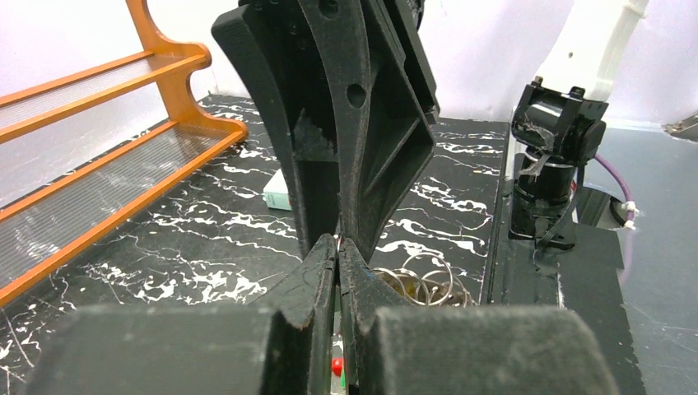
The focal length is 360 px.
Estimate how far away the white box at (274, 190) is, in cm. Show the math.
Real size ≈ 4.8 cm
Edge pixels: (272, 176), (279, 209)
Apparent size = √((279 − 272)² + (209 − 176)²) = 34 px
Distance from the camera = focal length × real size / apparent size = 360 × 4.8 / 34 = 50.8 cm
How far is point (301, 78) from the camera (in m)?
0.161
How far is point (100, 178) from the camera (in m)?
0.585
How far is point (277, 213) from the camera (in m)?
0.488
